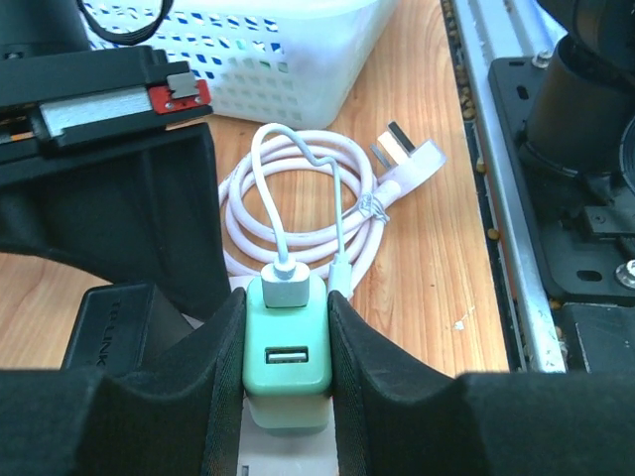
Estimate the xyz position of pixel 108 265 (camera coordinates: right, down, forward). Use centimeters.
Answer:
(-6.7, 0.9, 13.4)

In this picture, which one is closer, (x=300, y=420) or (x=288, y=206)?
(x=300, y=420)

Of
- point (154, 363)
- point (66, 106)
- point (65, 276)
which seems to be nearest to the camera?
point (154, 363)

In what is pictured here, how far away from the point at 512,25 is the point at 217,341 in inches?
15.34

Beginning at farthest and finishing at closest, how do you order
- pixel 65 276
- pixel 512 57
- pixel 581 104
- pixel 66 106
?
1. pixel 512 57
2. pixel 65 276
3. pixel 581 104
4. pixel 66 106

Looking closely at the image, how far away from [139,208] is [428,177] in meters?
0.157

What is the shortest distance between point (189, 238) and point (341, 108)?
0.193 metres

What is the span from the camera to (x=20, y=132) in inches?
4.18

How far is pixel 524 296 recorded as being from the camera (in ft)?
0.706

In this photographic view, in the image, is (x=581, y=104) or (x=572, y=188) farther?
(x=572, y=188)

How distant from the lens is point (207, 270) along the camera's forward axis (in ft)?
0.534

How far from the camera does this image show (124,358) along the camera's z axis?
0.118m

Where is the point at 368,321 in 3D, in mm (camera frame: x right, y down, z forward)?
(24, 40, 208)

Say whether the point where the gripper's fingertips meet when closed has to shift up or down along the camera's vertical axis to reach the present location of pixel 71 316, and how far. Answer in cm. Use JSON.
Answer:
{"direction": "down", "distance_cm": 2.2}

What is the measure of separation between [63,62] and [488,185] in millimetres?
231

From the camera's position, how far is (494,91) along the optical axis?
0.308 metres

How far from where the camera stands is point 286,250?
0.123 meters

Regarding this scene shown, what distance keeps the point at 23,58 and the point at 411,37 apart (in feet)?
1.077

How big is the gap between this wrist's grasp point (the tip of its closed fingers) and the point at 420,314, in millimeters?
86

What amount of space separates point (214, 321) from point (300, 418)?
0.151ft

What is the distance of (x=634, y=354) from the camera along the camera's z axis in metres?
0.194

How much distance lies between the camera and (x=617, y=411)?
34 millimetres

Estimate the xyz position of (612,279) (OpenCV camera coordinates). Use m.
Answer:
(0.139, 0.020, 0.209)

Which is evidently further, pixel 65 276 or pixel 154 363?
pixel 65 276

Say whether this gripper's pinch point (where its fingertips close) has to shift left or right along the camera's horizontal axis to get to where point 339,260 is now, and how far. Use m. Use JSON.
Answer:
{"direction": "right", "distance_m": 0.019}

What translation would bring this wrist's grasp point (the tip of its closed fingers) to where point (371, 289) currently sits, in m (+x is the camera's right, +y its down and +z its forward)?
(0.036, 0.006, 0.070)

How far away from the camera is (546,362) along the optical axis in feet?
0.637
